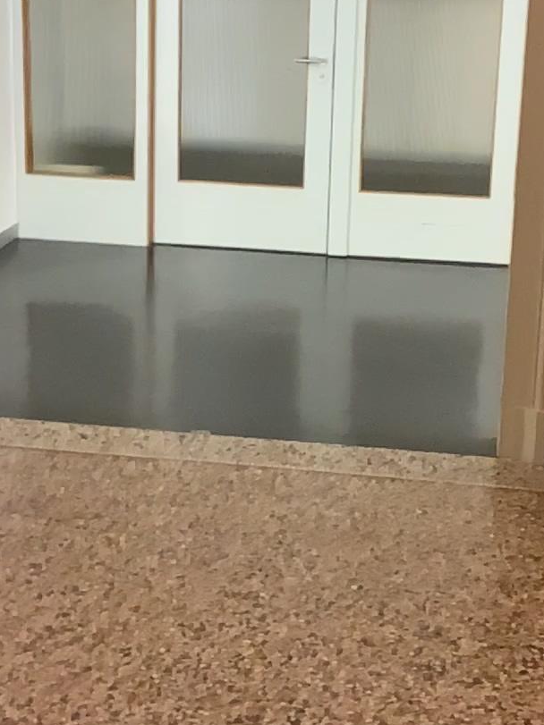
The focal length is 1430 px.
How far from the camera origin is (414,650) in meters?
3.22

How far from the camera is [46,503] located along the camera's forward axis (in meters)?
3.99

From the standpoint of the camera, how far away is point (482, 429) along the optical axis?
4.63 meters

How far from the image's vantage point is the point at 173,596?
3.45 meters

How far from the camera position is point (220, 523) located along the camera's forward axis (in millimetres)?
3894

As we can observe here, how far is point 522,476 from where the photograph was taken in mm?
4274

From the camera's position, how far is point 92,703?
2965 mm

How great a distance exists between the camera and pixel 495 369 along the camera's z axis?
453 centimetres
